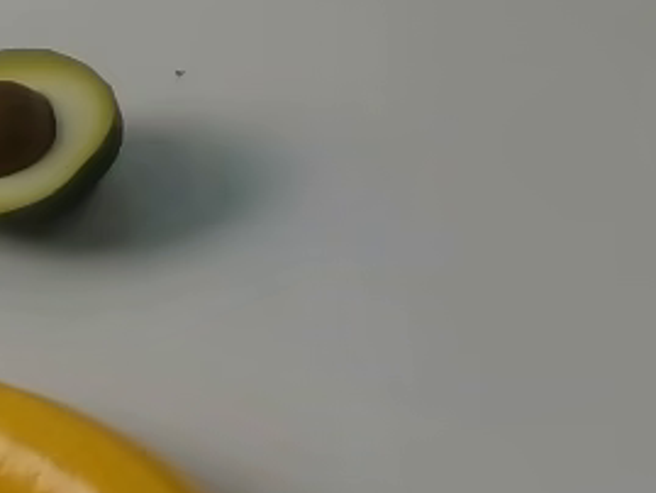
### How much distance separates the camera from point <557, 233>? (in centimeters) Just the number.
47.8

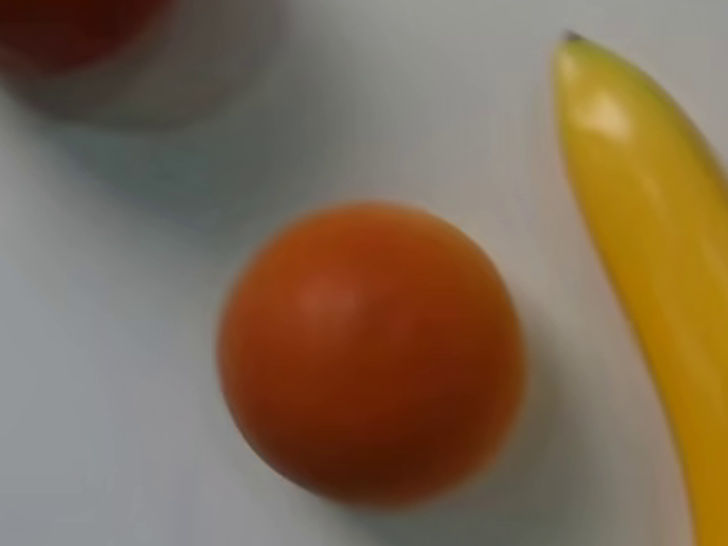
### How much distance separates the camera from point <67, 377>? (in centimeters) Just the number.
32.9

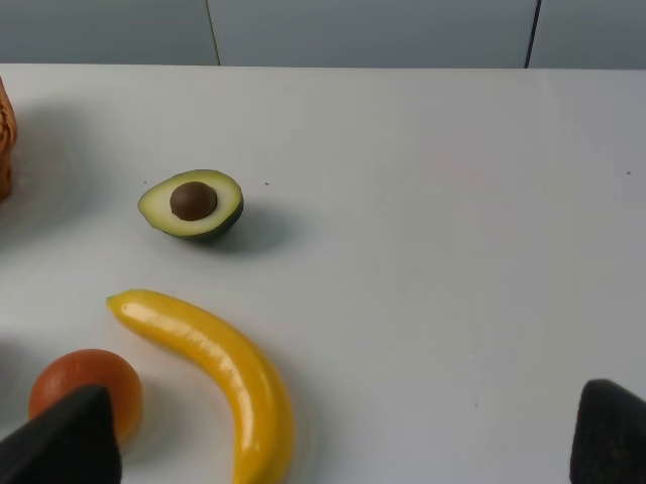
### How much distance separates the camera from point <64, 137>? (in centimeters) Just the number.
60.8

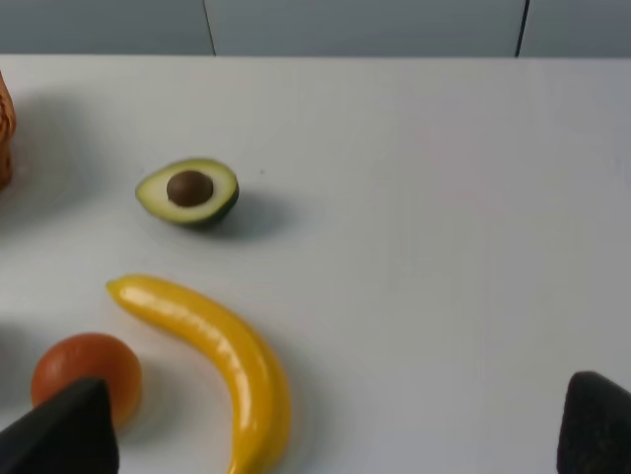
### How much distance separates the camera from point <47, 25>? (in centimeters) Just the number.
85.2

